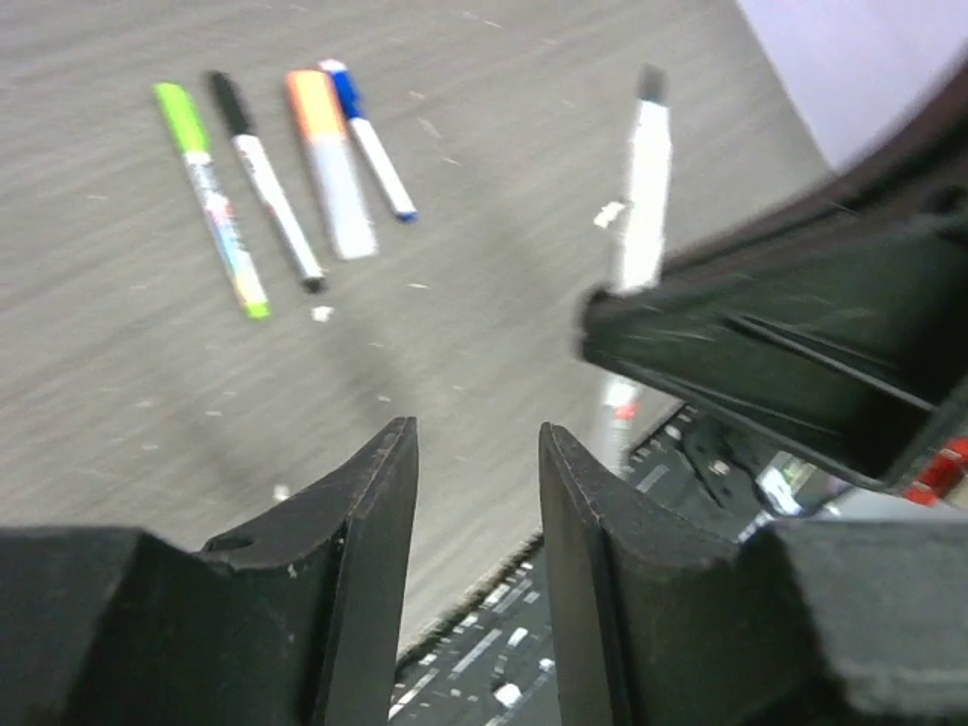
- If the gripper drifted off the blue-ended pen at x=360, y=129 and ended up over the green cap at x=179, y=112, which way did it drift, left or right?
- Left.
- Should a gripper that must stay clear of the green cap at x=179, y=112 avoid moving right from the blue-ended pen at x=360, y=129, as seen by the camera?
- No.
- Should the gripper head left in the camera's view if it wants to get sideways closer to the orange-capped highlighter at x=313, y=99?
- Yes.
